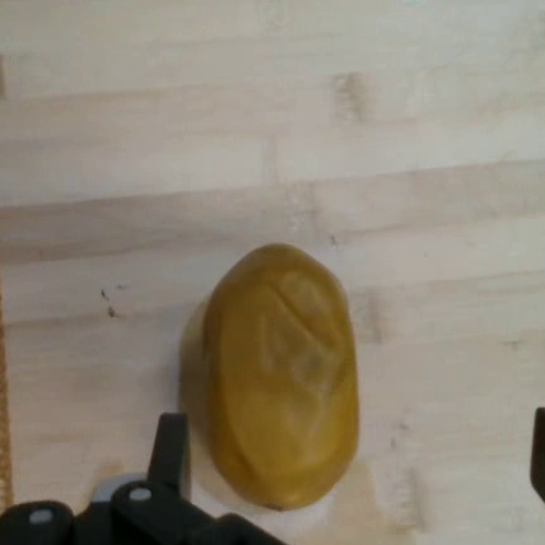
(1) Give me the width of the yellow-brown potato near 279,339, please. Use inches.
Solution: 1.9 in
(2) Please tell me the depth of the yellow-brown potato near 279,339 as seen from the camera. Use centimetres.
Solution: 25.0 cm
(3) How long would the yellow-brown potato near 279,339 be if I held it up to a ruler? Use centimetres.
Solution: 9.0 cm
